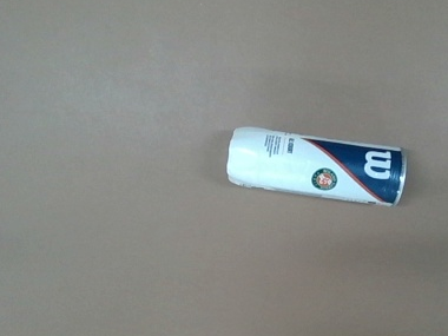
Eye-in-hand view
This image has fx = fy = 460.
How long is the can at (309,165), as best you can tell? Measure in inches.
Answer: around 8.2 inches
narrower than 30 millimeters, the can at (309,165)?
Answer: no
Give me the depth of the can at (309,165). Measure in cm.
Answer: The camera is 53.8 centimeters from the can at (309,165).
